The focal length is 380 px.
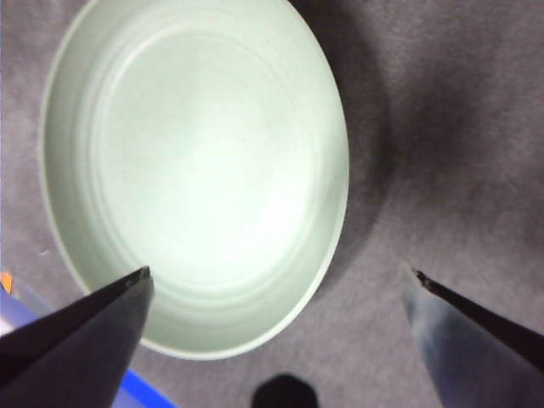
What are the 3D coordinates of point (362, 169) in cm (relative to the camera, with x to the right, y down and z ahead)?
(3.8, -1.5, 17.5)

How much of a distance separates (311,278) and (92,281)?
148 millimetres

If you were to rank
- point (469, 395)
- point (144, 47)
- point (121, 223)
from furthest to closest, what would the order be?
point (121, 223)
point (144, 47)
point (469, 395)

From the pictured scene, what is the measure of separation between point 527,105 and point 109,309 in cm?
15.8

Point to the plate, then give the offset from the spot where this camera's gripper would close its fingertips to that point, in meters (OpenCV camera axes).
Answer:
[196,170], offset (-0.046, -0.044, 0.080)

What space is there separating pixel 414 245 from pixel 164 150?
0.145 metres

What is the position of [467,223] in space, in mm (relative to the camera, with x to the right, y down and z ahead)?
(77, 9, 158)

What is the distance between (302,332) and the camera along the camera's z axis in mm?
200

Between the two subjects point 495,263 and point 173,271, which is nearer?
point 495,263

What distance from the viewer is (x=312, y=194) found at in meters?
0.183

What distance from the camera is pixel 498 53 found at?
0.147m

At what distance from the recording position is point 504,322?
95mm

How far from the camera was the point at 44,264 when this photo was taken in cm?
29.6

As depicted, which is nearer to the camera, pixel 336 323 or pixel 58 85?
pixel 336 323

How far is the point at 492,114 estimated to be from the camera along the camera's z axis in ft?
0.490

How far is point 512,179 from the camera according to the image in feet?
0.488

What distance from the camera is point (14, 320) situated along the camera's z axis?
32.7 centimetres

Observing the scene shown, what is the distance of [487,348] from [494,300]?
0.252 feet
